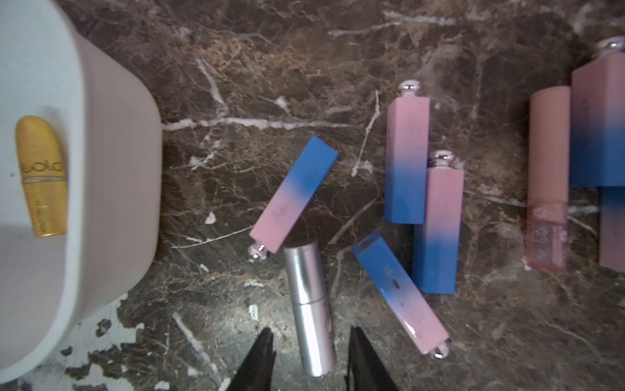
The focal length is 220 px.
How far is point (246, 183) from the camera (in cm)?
15.3
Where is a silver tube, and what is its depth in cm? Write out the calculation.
Position in the image: (304, 273)
Edge pixels: (293, 310), (328, 304)
Apparent size = sqrt((328 - 293)^2 + (310 - 304)^2) = 36 px
Real size ≈ 2.2 cm
Depth = focal length * real size / apparent size = 220 * 2.2 / 36 = 13.4 cm
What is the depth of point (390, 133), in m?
0.14
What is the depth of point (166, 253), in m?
0.16
